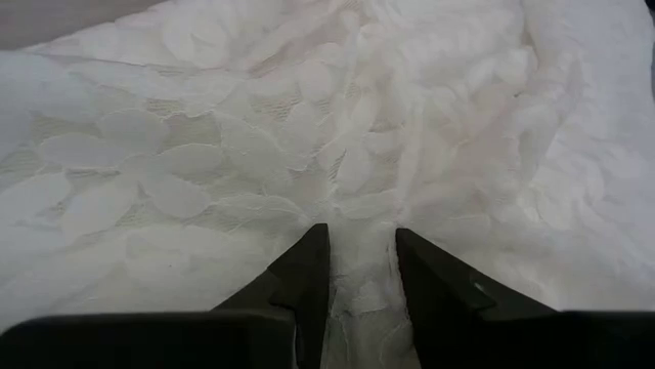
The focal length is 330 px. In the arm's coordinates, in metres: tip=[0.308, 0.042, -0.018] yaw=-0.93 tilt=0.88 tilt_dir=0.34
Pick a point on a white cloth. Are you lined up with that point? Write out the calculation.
White cloth: at (364, 241)
Going straight down, the gripper lands at: (360, 245)
Error right in the image: about -0.001 m
Error up in the image: about -0.001 m
Image right, in the arm's axes = (cos(yaw), sin(yaw)) = (cos(-0.93), sin(-0.93)) = (0.598, -0.802)
Image up, in the arm's axes = (-sin(yaw), cos(yaw)) = (0.802, 0.598)
Move = error right * image right + error up * image up = -0.001 * (0.598, -0.802) + (-0.001) * (0.802, 0.598) = (-0.001, 0.000) m
New position = tip + move = (0.308, 0.042) + (-0.001, 0.000) = (0.307, 0.042) m
Length of the move = sqrt((-0.001)^2 + 0.000^2) = 0.001 m
Lined up (within 0.02 m)? 0.001 < 0.02, so yes
